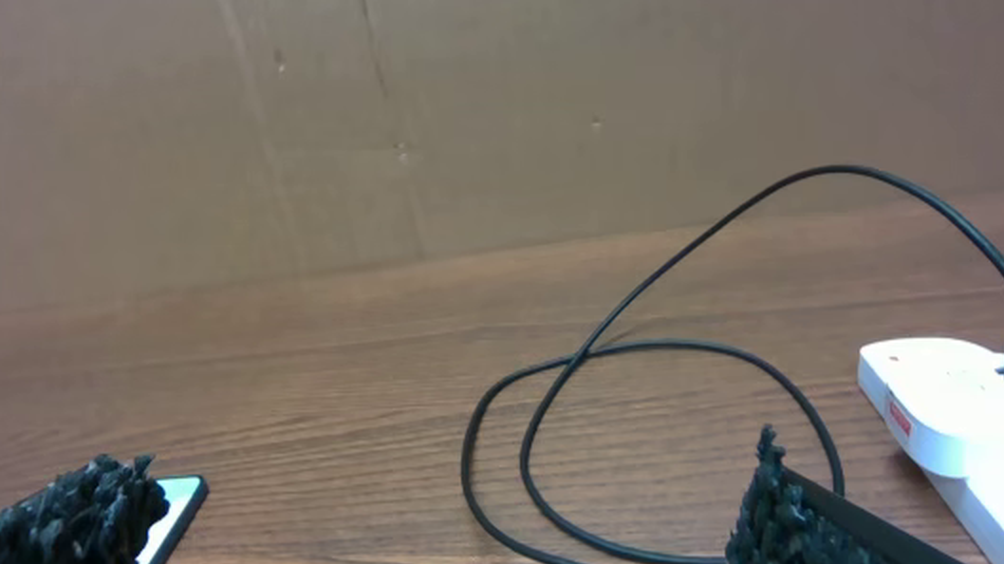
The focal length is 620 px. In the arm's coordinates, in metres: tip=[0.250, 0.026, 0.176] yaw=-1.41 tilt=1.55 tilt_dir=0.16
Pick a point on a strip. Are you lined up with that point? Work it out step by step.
Strip: pixel (966, 411)
Where the gripper would land if lowered straight down: below the picture
Error right in the picture ≈ 0.195 m
Error up in the picture ≈ 0.138 m
Picture right, in the arm's axes = (cos(yaw), sin(yaw)) = (cos(-1.41), sin(-1.41)) = (0.160, -0.987)
Picture up, in the arm's axes = (-sin(yaw), cos(yaw)) = (0.987, 0.160)
Move = error right × picture right + error up × picture up = 0.195 × (0.160, -0.987) + 0.138 × (0.987, 0.160) = (0.167, -0.170) m
New position = tip + move = (0.250, 0.026) + (0.167, -0.170) = (0.417, -0.144) m
Length of the move = √(0.167² + (-0.170)²) = 0.238 m
Lined up (within 0.02 m)? 0.238 ≥ 0.02, so no
